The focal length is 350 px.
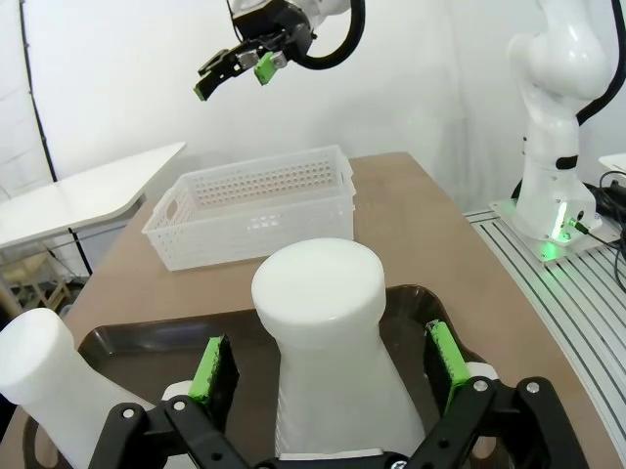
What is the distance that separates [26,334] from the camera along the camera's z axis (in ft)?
0.401

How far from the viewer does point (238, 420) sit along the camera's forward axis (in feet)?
0.862

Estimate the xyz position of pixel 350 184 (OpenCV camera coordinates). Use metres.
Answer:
(0.049, -0.071, 0.448)

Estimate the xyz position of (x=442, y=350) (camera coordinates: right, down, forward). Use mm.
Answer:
(45, 39, 114)

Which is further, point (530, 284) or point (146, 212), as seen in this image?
point (146, 212)

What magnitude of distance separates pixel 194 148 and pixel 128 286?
3.539 feet

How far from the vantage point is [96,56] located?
1.195m

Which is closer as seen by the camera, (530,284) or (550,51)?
(550,51)

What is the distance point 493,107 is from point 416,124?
1.182 feet

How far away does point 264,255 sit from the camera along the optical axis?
0.476 meters

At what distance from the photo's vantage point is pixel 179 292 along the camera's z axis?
1.420 ft

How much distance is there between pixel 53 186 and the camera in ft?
3.843

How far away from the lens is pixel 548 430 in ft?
0.225

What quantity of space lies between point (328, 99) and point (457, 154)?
1.990 feet

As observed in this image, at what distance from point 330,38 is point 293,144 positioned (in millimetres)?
454

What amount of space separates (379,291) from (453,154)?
1484mm

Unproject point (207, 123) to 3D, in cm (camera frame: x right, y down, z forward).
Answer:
(-43.0, -47.6, 135.9)

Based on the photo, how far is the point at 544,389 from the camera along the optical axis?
84 mm

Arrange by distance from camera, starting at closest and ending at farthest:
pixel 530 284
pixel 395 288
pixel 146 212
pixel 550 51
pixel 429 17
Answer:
pixel 395 288, pixel 550 51, pixel 530 284, pixel 146 212, pixel 429 17

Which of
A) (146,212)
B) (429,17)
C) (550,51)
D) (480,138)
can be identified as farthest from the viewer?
(480,138)

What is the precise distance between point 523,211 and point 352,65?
35.98 inches

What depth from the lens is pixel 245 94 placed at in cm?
130.4

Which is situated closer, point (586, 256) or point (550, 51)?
point (550, 51)
